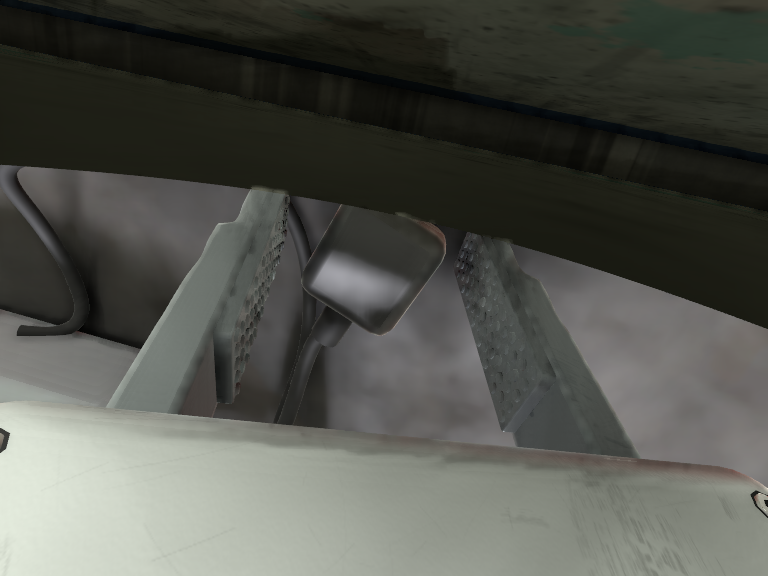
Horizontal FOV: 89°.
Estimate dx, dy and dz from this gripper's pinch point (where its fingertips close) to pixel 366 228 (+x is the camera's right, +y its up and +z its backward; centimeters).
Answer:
(-0.3, -0.8, 2.8)

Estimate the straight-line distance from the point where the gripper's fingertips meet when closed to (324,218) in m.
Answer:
0.03

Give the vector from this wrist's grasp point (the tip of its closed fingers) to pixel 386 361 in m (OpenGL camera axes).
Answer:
(0.003, -0.060, -0.036)

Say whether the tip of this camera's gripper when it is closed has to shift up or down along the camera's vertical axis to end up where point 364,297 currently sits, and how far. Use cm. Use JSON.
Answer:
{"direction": "down", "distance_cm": 2.9}

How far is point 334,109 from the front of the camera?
1.05 meters

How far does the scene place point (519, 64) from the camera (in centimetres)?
45.5

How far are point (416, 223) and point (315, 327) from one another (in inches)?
2.02

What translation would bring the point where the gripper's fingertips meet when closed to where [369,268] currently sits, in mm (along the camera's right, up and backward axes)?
(-2, -20, 24)

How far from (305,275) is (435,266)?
0.04m

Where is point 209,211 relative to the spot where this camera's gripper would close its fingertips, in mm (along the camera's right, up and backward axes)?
(-74, 7, -25)

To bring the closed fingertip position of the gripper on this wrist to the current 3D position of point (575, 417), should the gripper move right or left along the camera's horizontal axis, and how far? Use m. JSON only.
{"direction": "right", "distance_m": 0.039}

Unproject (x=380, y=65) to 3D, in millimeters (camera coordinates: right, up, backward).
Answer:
(-6, 396, -693)

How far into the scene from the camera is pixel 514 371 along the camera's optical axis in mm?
92

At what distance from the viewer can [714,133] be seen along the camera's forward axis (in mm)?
643

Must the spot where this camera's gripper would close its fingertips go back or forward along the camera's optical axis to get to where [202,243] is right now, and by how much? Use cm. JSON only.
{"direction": "forward", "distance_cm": 3.1}

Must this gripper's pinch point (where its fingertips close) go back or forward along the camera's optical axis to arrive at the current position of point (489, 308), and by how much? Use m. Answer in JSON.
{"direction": "back", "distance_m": 0.032}

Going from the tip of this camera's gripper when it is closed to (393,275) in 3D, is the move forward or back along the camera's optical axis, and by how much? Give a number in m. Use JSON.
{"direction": "back", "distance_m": 0.025}

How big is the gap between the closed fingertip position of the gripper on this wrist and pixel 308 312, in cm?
5.5

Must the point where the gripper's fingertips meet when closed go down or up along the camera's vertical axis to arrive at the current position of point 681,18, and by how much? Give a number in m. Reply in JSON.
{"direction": "up", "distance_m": 0.140}

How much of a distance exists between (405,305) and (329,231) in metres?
0.03
